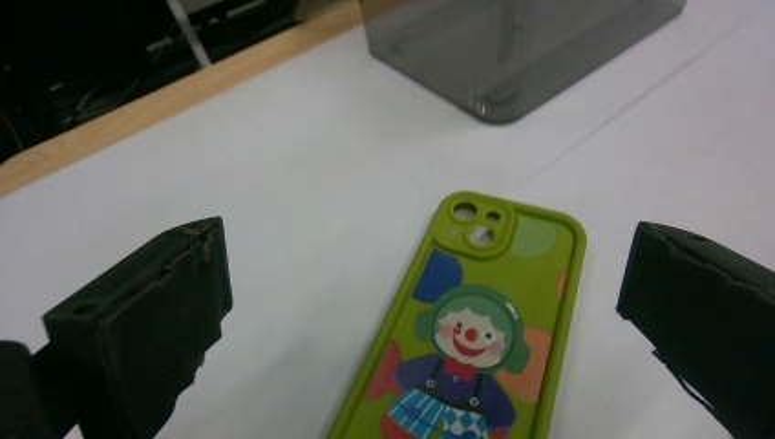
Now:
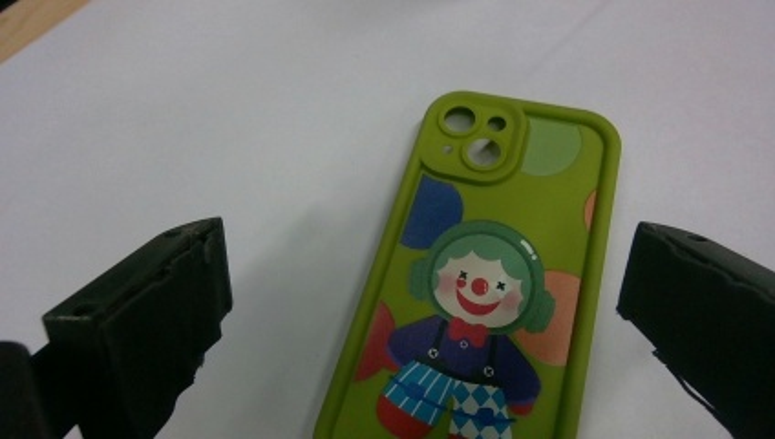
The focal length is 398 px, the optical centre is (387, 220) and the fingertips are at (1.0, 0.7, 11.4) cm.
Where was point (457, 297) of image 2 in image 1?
[453, 341]
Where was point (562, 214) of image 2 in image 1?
[539, 286]
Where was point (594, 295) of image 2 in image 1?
[562, 349]
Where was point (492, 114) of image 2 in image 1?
[490, 209]
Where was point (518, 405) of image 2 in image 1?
[496, 430]
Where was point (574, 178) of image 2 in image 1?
[550, 260]
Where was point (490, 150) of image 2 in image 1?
[488, 237]
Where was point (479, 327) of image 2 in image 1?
[469, 366]
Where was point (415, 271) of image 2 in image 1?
[421, 319]
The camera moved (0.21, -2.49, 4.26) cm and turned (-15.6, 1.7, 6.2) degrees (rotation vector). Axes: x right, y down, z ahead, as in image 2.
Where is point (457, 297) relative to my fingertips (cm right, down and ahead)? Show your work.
Match in image 1: (453, 341)
Lens distortion: small
With the camera's turn undone = (453, 341) rotated by (15.6, -1.7, -6.2) degrees = (445, 222)
Parallax in y = 222 - 297 = -75 px
Pixels from centre = 222 - 220 = 2 px
Depth = (focal length * move down - pixels from centre * move ahead) / parallax = (398 * (-2.49) - 2 * 4.26) / (-75) = (-991.02 - 8.52) / (-75) = -999.54 / (-75) = 13.3 cm
Right of the camera = (x - centre x) * depth / focal length = (457 - 387) * 13.3 / 398 = 2.3 cm
Down from the camera = (y - centre y) * depth / focal length = (297 - 220) * 13.3 / 398 = 2.6 cm
From the fingertips = (right, down, depth) - fingertips = (2.3, 2.6, 13.3) - (1.0, 0.7, 11.4) = (1.3, 1.9, 1.9) cm
If I closed now, would that point be between the fingertips? no
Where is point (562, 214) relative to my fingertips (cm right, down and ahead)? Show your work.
Match in image 1: (539, 286)
Lens distortion: small
With the camera's turn undone = (539, 286) rotated by (15.6, -1.7, -6.2) degrees = (526, 161)
Parallax in y = 161 - 214 = -53 px
Pixels from centre = 161 - 220 = -59 px
Depth = (focal length * move down - pixels from centre * move ahead) / parallax = (398 * (-2.49) - (-59) * 4.26) / (-53) = (-991.02 - (-251.34)) / (-53) = -739.68 / (-53) = 14.0 cm
Right of the camera = (x - centre x) * depth / focal length = (562 - 387) * 14.0 / 398 = 6.2 cm
Down from the camera = (y - centre y) * depth / focal length = (214 - 220) * 14.0 / 398 = -0.2 cm
From the fingertips = (right, down, depth) - fingertips = (6.2, -0.2, 14.0) - (1.0, 0.7, 11.4) = (5.2, -0.9, 2.6) cm
If I closed now, would that point be between the fingertips? no
